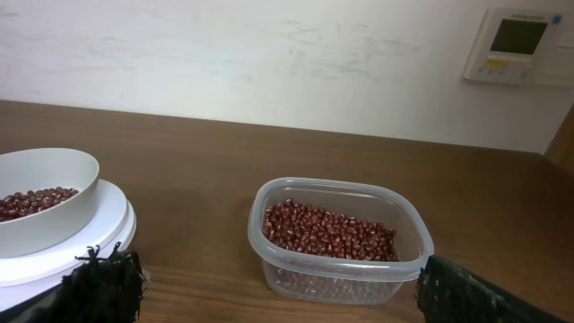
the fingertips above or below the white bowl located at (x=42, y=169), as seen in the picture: below
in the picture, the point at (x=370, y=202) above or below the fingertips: above
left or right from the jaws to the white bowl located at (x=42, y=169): left
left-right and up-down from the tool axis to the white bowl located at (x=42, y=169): left 25.6 centimetres, down 6.3 centimetres
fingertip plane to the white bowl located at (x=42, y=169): 19.9 centimetres
